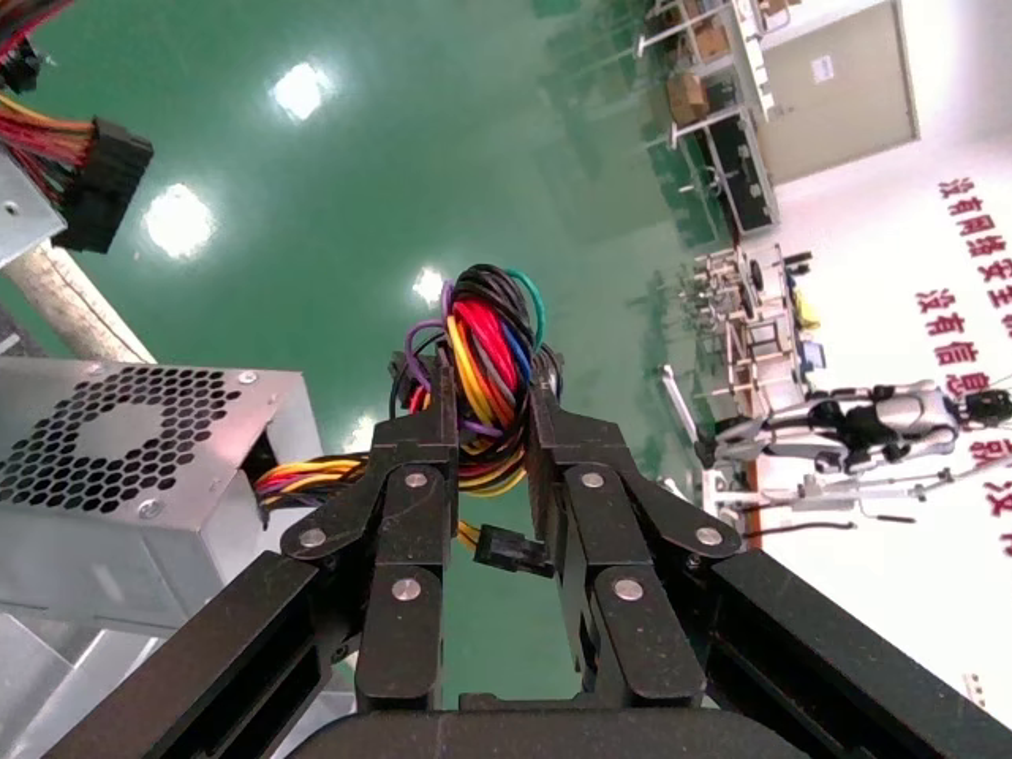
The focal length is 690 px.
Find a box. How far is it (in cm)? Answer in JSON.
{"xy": [690, 106], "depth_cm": 448.7}
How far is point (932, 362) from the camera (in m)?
3.883
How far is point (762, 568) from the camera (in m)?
0.089
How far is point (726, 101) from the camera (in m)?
4.460
